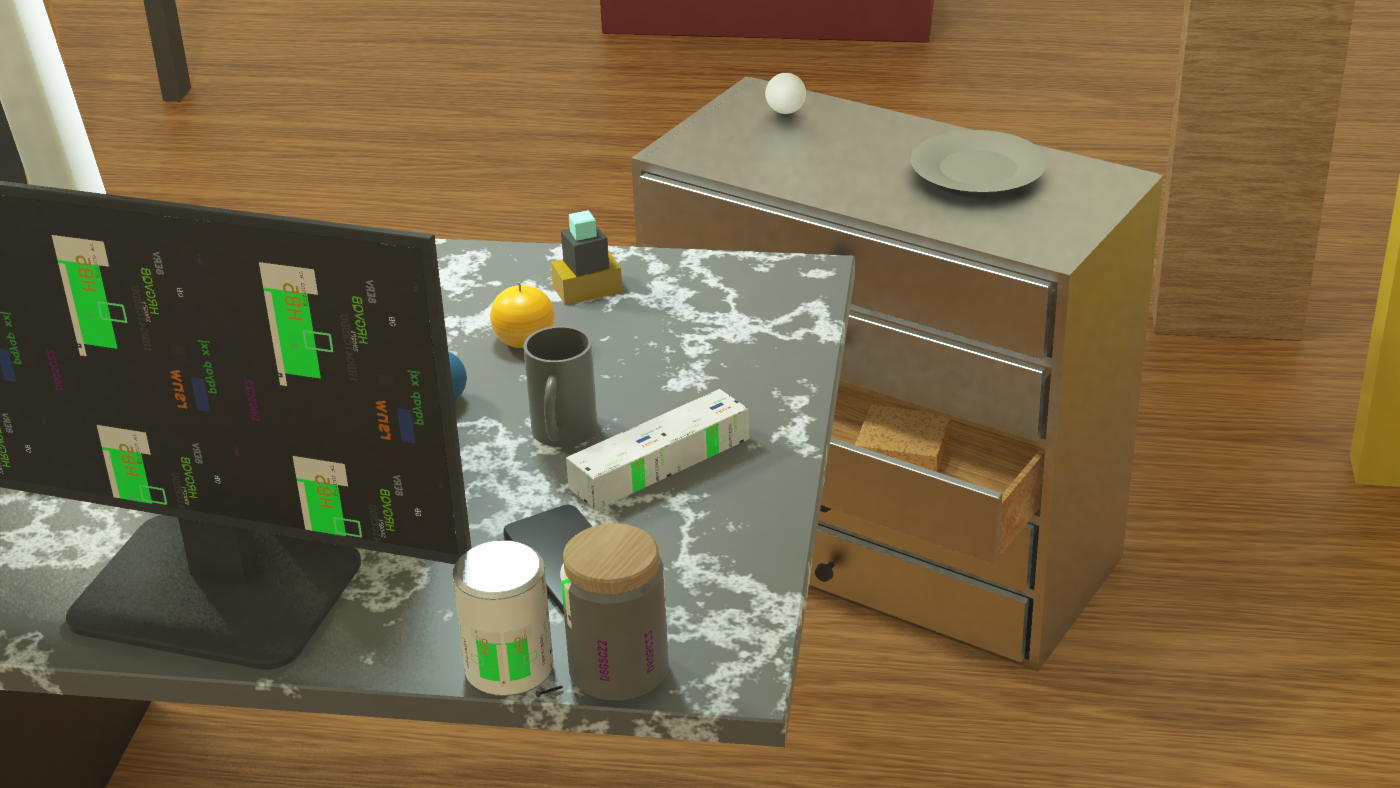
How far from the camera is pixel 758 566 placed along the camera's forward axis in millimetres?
1799

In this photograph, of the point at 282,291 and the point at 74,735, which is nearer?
the point at 282,291

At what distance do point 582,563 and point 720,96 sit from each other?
1.422 meters

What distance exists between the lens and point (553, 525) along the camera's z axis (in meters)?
1.845

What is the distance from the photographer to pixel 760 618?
1739 mm

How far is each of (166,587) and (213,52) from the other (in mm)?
3103

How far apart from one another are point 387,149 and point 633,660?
2754mm

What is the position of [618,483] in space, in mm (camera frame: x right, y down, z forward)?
(-75, 83, 1877)

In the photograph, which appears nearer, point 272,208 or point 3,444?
point 3,444

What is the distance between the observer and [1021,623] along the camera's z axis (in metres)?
2.762

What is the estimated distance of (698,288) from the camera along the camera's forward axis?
7.240 ft

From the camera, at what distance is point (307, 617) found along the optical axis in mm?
1743

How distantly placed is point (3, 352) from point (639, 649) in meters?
0.592

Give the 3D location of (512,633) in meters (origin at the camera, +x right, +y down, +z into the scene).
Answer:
(-0.150, 0.192, 1.626)

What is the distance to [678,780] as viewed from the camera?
8.697ft

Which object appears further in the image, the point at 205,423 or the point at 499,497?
the point at 499,497

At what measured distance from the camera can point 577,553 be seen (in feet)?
5.300
